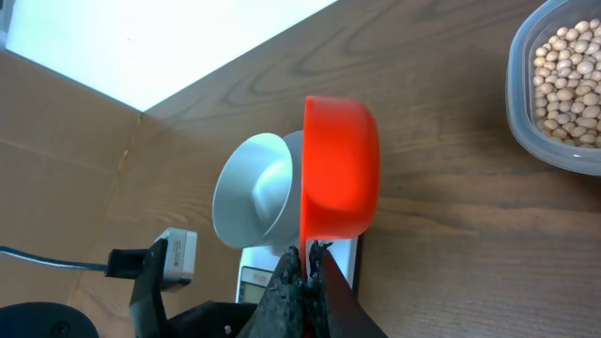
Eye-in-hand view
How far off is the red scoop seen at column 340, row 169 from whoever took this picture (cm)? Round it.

9

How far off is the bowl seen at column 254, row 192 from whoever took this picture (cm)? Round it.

36

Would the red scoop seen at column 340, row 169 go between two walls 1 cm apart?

No

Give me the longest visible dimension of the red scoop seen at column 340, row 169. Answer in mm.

47

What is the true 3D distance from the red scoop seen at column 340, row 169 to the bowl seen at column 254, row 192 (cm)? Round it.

28

